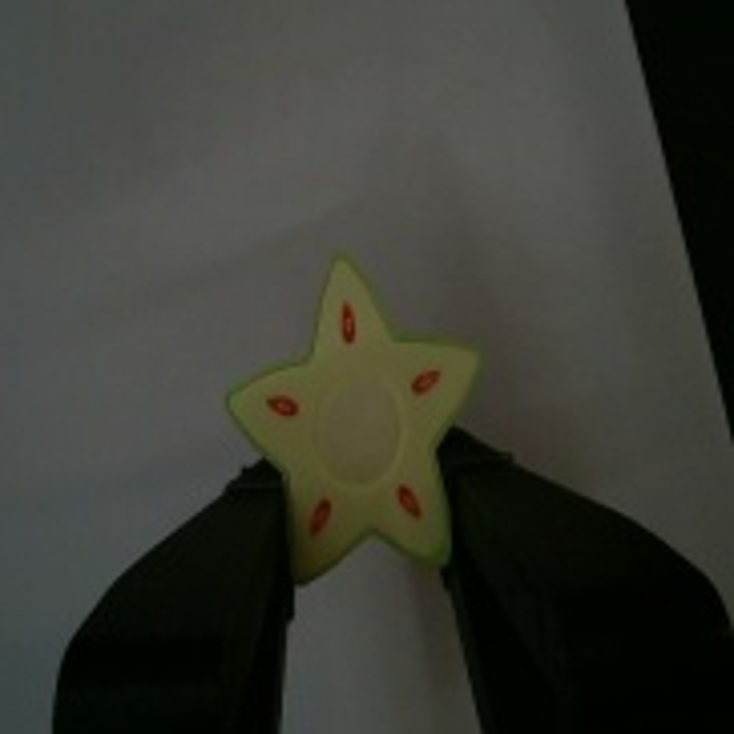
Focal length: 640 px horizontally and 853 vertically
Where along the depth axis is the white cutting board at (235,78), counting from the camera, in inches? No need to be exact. It's roughly 9in from the lens.
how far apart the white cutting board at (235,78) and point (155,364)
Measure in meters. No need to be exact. Roughly 0.08m in a straight line.
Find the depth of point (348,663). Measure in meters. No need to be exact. Somewhere near 0.21m.
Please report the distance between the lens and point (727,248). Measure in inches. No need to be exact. It's 8in away.
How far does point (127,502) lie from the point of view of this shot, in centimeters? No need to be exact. Somewhere near 22cm.
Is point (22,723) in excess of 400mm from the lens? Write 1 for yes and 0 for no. 0
